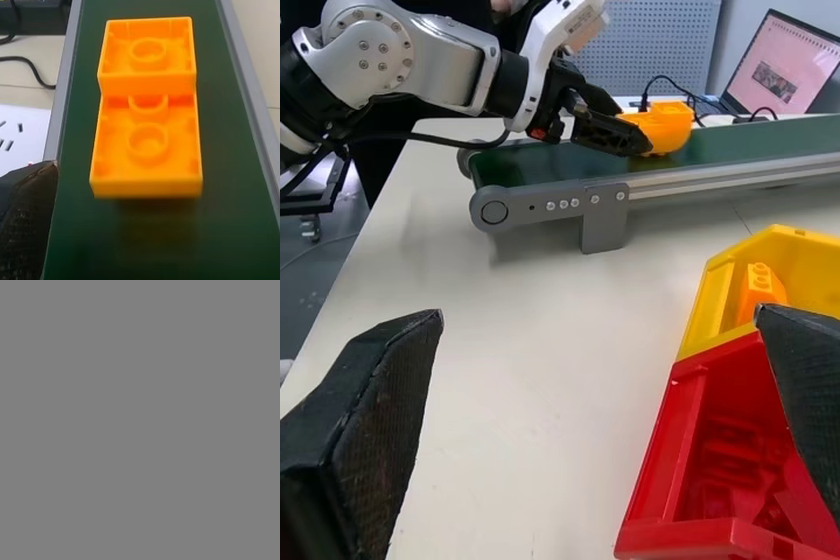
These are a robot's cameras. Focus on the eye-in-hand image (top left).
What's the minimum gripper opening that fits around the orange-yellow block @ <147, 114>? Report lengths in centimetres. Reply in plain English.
The true width of the orange-yellow block @ <147, 114> is 3.4 cm.
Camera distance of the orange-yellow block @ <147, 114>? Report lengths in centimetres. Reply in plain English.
The distance between the lens and the orange-yellow block @ <147, 114> is 12.0 cm.
